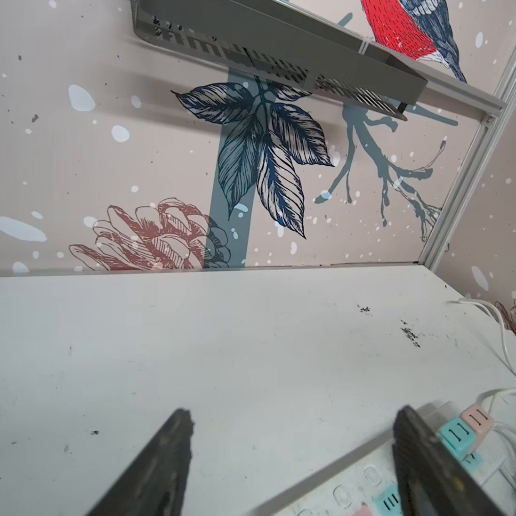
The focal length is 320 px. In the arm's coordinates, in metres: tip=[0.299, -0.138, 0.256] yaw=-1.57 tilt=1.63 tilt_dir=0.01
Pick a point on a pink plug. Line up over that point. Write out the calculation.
Pink plug: at (477, 418)
Going straight down, the gripper lands: below the picture
Gap right in the picture: about 0.260 m
Gap up in the picture: about 0.182 m
Picture right, in the arm's axes = (cos(yaw), sin(yaw)) = (cos(-1.57), sin(-1.57)) = (0.001, -1.000)
Picture up, in the arm's axes = (-sin(yaw), cos(yaw)) = (1.000, 0.001)
Move = gap right * picture right + gap up * picture up = 0.260 * (0.001, -1.000) + 0.182 * (1.000, 0.001) = (0.182, -0.260) m
Goal = tip + move = (0.299, -0.138) + (0.182, -0.260) = (0.481, -0.398) m
Length of the move = sqrt(0.182^2 + (-0.260)^2) = 0.317 m
Lined up before moving (within 0.02 m)? 0.317 >= 0.02, so no
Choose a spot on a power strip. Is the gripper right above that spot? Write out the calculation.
Power strip: at (354, 501)
Going straight down, the gripper lands: below the picture
Gap right in the picture: about 0.118 m
Gap up in the picture: about 0.112 m
Picture right, in the arm's axes = (cos(yaw), sin(yaw)) = (cos(-1.57), sin(-1.57)) = (0.001, -1.000)
Picture up, in the arm's axes = (-sin(yaw), cos(yaw)) = (1.000, 0.001)
Move = gap right * picture right + gap up * picture up = 0.118 * (0.001, -1.000) + 0.112 * (1.000, 0.001) = (0.112, -0.118) m
Goal = tip + move = (0.299, -0.138) + (0.112, -0.118) = (0.411, -0.256) m
Length of the move = sqrt(0.112^2 + (-0.118)^2) = 0.163 m
Lined up (within 0.02 m)? 0.163 >= 0.02, so no
